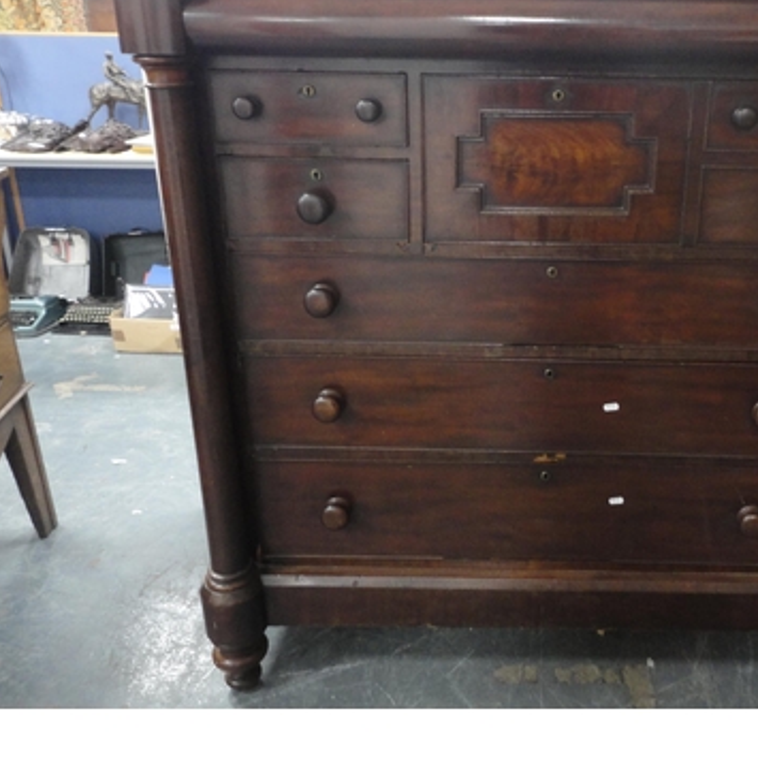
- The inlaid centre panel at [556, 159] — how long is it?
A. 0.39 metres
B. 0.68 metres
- A. 0.39 metres
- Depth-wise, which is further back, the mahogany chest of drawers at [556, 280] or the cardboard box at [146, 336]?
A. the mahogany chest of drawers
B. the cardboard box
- B. the cardboard box
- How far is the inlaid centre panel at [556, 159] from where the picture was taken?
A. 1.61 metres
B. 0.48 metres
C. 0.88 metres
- A. 1.61 metres
